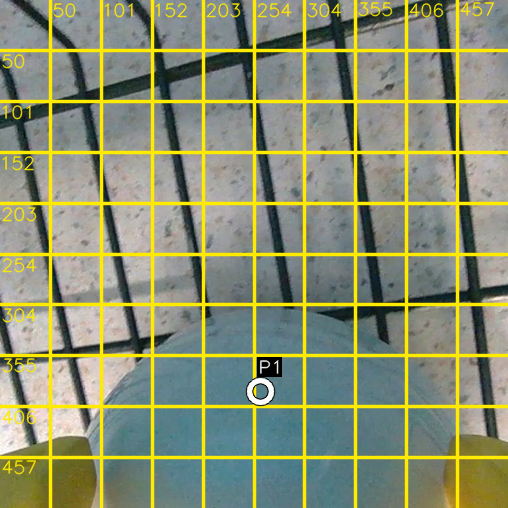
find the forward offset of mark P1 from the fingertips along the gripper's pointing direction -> 0.4 in.
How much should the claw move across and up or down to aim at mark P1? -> Left 0.1 in, up 0.4 in.
